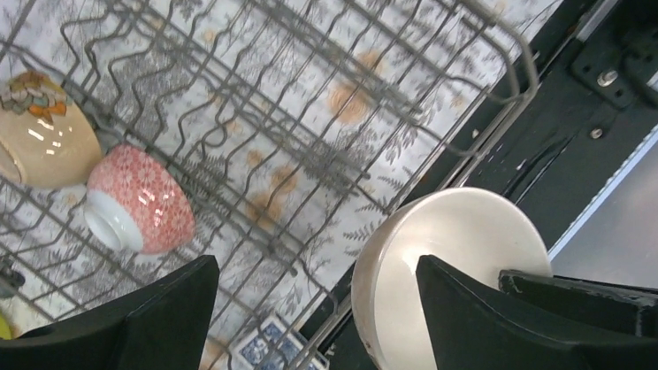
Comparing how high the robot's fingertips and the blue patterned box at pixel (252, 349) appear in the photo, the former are higher.
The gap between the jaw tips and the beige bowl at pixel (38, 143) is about 31.6 centimetres.
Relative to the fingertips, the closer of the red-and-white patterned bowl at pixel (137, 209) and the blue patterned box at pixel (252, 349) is the red-and-white patterned bowl.
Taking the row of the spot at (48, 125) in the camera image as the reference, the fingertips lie below it.
